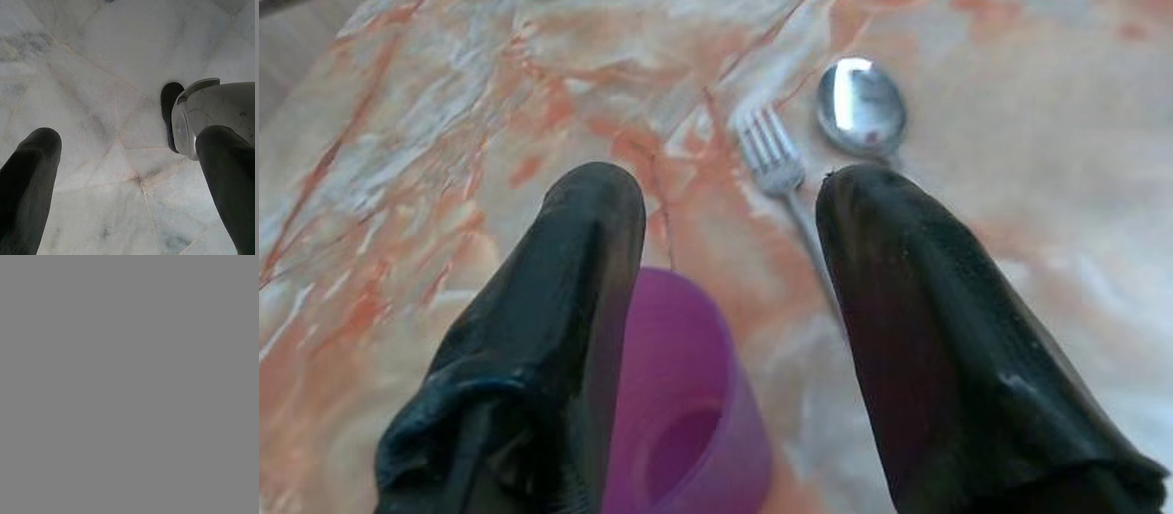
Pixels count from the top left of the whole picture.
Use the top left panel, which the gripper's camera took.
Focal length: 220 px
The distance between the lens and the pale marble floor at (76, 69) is 57.2cm.
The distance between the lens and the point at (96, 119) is 59.3cm.
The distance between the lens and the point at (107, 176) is 61.9cm.
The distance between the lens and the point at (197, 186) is 61.2cm.
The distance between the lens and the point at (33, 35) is 56.1cm.
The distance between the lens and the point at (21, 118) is 60.1cm.
